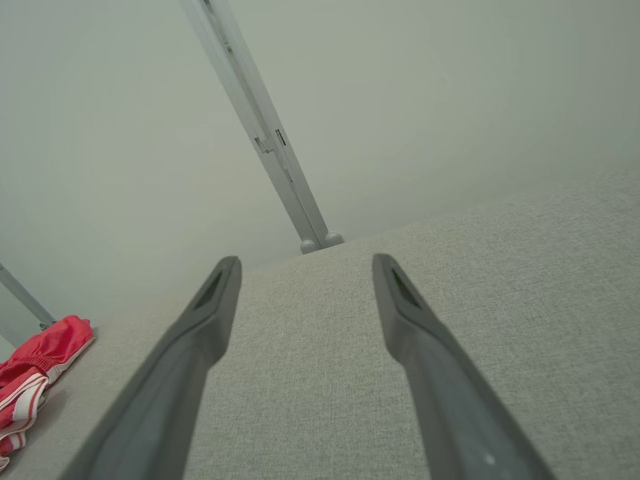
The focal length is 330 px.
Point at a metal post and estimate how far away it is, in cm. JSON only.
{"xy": [261, 139], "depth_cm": 69.5}
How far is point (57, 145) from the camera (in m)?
0.788
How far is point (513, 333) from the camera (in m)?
0.231
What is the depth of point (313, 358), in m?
0.290
